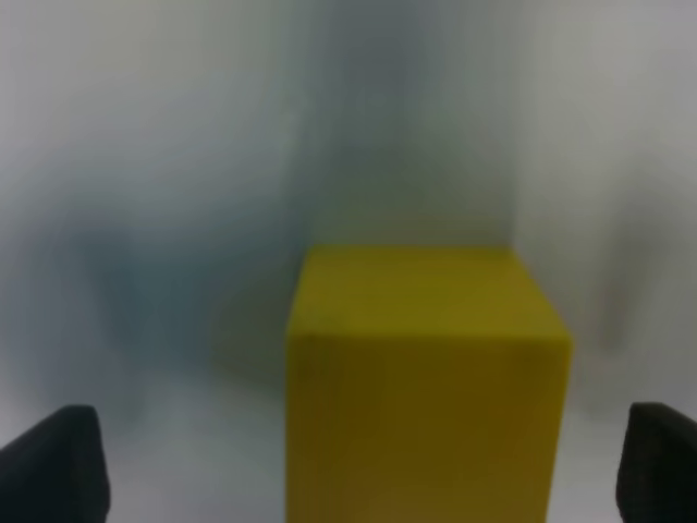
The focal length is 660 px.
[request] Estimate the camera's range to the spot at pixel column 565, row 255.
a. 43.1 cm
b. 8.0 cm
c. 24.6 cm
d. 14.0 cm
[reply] d.
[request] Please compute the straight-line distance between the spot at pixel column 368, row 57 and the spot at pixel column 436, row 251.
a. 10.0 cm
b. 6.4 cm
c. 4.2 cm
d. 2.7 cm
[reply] c.
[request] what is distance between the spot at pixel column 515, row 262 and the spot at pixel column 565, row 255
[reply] 1.2 cm
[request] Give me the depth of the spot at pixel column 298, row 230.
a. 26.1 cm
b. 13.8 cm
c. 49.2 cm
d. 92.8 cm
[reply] b.
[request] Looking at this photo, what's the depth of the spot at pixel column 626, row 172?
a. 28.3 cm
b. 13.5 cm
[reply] b.
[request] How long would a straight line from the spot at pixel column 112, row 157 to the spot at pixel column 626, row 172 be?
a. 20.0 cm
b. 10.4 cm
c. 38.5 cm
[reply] b.
